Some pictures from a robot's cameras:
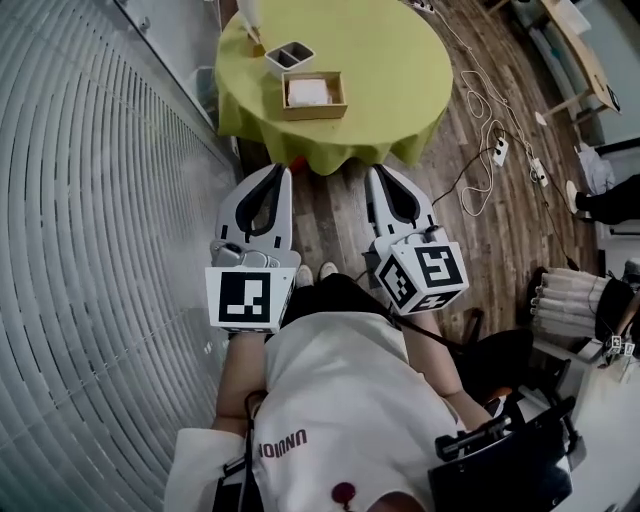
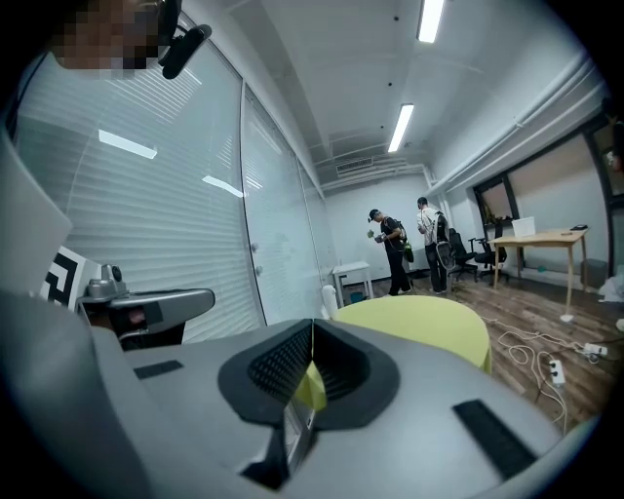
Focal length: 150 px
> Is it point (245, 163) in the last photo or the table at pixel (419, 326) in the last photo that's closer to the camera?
The table at pixel (419, 326) in the last photo
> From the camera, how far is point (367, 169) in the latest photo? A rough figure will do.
3.17m
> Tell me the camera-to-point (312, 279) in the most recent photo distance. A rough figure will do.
1.32m
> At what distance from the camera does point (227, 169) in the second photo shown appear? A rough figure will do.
0.50m
